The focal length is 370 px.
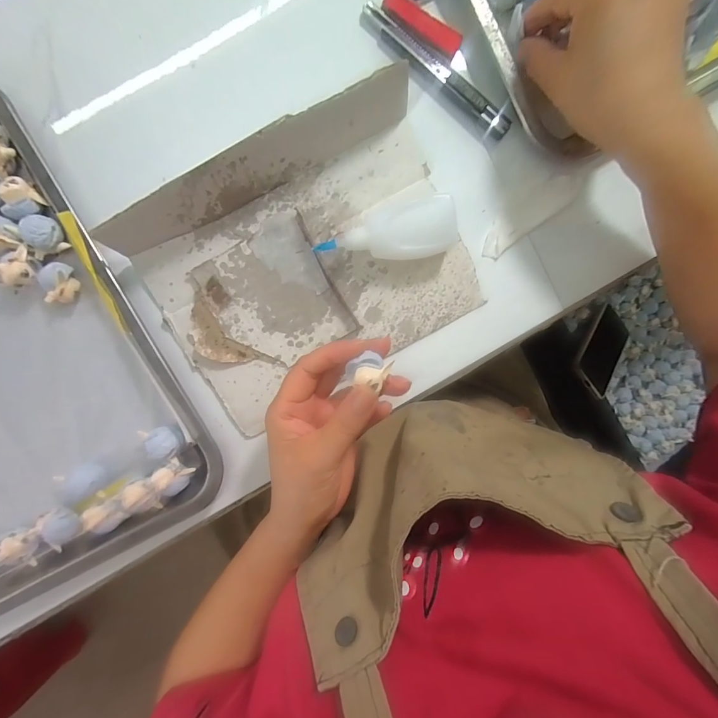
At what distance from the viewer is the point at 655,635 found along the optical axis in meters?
0.16

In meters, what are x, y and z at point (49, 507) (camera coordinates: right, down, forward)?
(-0.252, 0.120, 0.299)

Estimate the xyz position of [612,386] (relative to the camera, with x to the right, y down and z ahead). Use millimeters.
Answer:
(461, 49, 677)

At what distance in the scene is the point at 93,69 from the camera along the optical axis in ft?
0.96

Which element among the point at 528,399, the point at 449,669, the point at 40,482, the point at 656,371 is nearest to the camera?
the point at 449,669

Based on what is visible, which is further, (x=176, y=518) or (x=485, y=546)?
(x=176, y=518)

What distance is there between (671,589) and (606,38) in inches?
11.41

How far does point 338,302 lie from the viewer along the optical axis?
0.971 ft

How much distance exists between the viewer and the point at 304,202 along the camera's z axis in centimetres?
28.8

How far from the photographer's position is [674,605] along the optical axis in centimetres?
16.2

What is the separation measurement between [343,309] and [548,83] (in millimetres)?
204

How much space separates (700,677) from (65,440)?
40.3cm

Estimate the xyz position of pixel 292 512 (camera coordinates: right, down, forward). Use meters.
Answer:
(-0.042, 0.097, 0.234)

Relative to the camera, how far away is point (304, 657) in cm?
19.6

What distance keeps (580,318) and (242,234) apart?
1.971 ft

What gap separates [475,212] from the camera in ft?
0.99

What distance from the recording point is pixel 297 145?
0.857ft

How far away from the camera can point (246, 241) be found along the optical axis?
29.0 centimetres

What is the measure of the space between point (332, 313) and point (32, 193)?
0.747 ft

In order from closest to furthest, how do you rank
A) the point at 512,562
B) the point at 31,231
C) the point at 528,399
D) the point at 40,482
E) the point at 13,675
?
the point at 512,562 < the point at 31,231 < the point at 40,482 < the point at 528,399 < the point at 13,675

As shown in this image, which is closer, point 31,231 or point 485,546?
point 485,546

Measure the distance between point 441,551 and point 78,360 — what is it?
300mm

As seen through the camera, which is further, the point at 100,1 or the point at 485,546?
the point at 100,1
